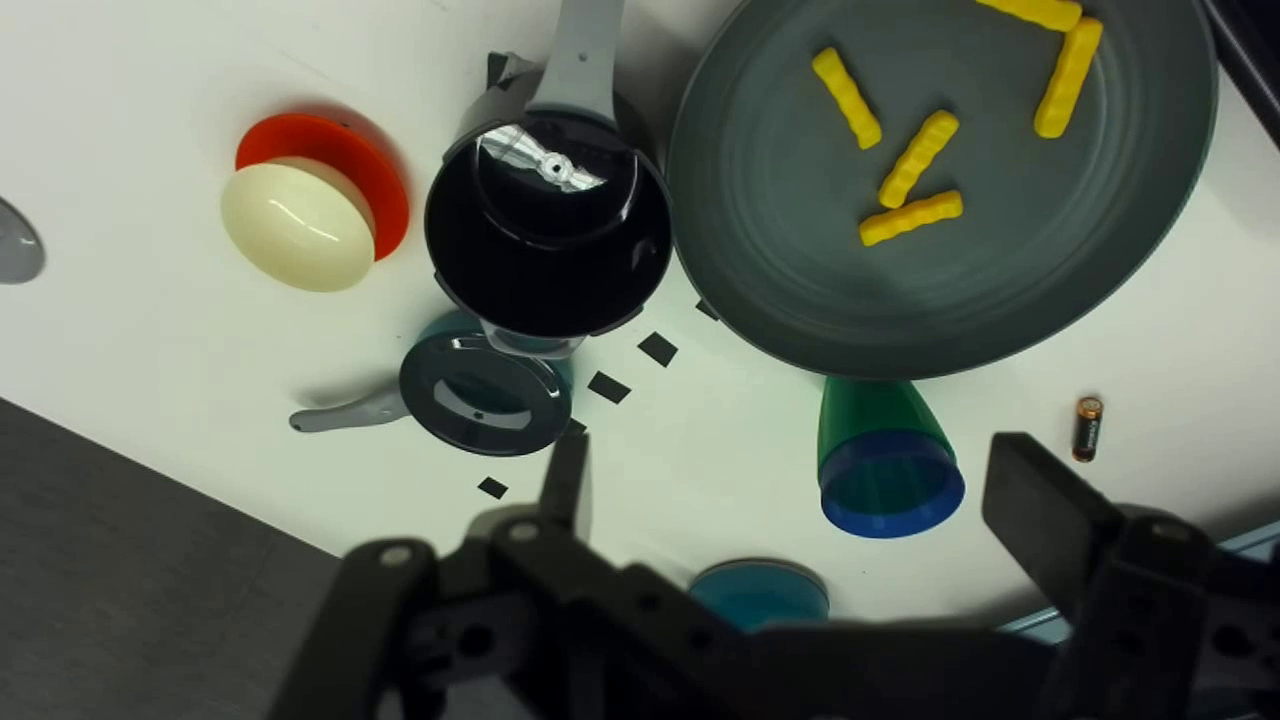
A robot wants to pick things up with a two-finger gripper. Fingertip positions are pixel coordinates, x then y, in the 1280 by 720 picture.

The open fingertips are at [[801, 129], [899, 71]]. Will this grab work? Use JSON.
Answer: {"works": true}

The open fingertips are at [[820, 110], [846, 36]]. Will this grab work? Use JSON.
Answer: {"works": false, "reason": "slips"}

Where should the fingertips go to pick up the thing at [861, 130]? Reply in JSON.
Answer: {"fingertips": [[815, 115], [878, 75]]}

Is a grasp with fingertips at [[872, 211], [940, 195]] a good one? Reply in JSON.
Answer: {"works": false, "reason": "too_narrow"}

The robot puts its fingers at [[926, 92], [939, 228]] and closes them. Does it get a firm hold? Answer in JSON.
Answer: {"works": true}

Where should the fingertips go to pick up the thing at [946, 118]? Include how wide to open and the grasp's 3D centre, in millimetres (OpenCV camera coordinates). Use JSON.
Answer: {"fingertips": [[900, 249], [924, 88]], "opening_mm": 88, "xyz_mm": [140, -98, 384]}

